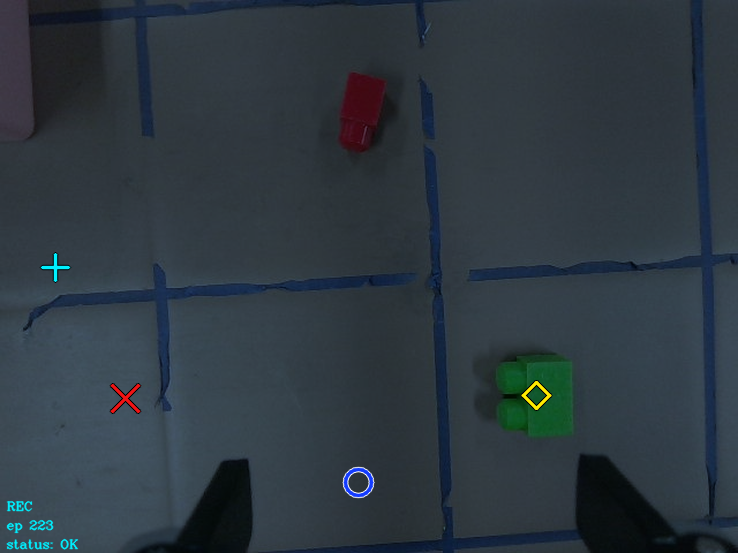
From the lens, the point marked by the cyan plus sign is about 46.0cm away.
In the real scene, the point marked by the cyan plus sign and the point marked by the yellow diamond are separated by 42.0cm, point to point.
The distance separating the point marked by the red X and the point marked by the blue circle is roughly 21.7cm.
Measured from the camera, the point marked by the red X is 46.7cm away.
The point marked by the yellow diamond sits 43.9cm from the camera.
